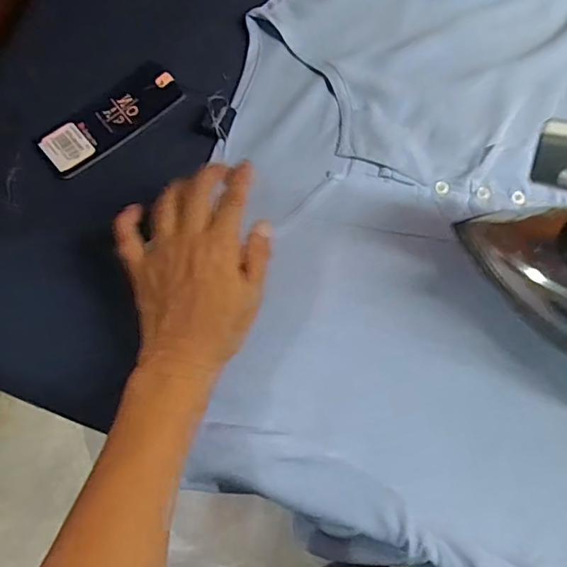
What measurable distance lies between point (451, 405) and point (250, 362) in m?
0.146

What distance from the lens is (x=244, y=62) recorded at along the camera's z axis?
1.487 ft

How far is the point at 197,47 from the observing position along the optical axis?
454 millimetres

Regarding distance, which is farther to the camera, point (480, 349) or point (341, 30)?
point (341, 30)

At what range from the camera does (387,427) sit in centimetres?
37.9

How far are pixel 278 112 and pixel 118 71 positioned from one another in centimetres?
13.9

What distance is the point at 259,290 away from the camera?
348mm

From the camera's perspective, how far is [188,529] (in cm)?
90.1

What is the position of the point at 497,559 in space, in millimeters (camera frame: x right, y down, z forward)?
(140, 180, 356)

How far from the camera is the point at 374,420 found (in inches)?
14.96

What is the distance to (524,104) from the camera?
1.443 feet

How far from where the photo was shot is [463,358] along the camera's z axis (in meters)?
0.394

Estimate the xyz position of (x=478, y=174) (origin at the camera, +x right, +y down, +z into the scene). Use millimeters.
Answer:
(151, -85, 423)

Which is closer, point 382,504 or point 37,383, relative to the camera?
point 382,504

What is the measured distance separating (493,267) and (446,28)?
0.743ft

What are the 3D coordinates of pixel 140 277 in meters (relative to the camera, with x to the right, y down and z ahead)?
(-0.091, -0.004, 0.345)

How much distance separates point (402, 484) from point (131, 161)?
0.315m

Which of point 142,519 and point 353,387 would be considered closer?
point 142,519

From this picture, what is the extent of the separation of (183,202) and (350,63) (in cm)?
20.5

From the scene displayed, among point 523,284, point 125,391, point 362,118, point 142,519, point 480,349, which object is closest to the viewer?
point 142,519

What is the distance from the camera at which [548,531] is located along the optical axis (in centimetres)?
36.0

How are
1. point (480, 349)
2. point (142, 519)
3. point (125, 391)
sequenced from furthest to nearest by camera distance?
1. point (480, 349)
2. point (125, 391)
3. point (142, 519)

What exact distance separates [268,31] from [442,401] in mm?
331
